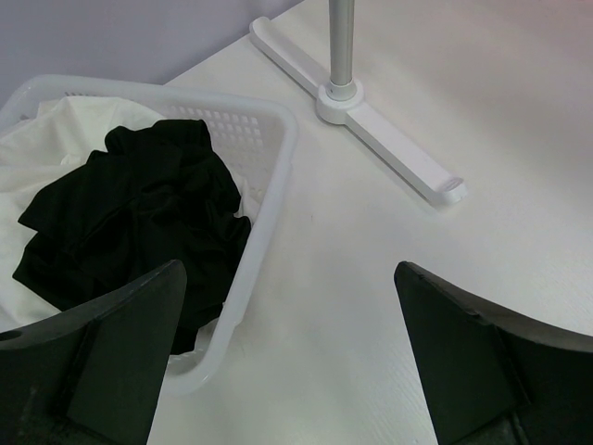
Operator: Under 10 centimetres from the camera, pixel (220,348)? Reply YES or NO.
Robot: NO
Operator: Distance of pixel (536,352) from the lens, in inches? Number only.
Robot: 2.6
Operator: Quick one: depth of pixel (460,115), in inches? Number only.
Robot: 16.5
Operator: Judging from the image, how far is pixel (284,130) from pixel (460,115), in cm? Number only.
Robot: 22.6
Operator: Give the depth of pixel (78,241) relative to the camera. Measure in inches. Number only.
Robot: 10.9
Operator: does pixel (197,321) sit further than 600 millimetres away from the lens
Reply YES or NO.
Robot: NO
